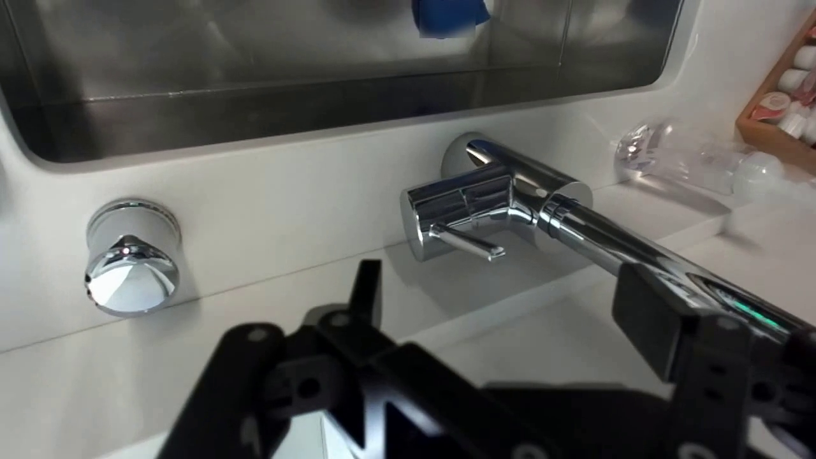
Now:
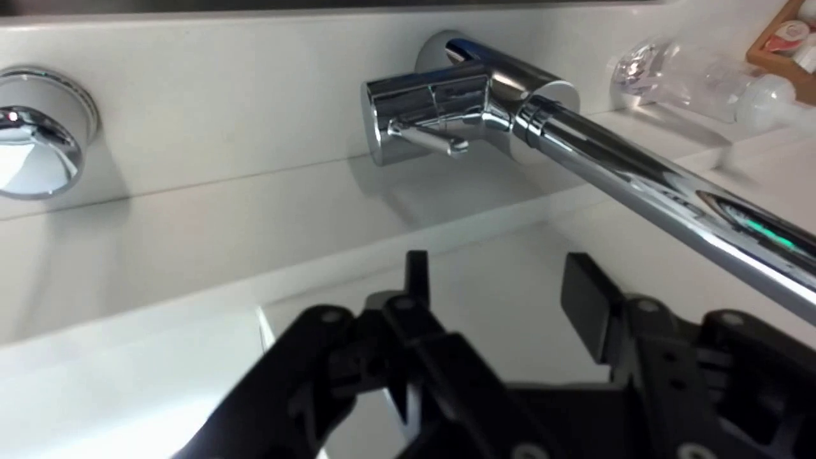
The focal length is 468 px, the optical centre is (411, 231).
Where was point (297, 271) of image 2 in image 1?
hidden
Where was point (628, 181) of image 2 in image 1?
hidden
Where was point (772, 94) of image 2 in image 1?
[763, 170]
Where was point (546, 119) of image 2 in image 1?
[564, 214]
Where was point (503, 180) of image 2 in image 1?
[527, 261]
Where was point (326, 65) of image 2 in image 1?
[365, 171]
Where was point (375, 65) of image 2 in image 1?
[407, 169]
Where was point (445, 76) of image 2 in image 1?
[473, 179]
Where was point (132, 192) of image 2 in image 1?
[202, 293]
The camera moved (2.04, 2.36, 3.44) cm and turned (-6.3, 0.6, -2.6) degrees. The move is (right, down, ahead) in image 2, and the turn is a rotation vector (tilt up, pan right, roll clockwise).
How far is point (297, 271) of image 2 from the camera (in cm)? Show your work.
Same point in image 1: hidden, so can't triangulate
Depth ≈ 24.8 cm
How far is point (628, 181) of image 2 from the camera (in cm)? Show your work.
Same point in image 1: hidden, so can't triangulate
Depth ≈ 21.9 cm
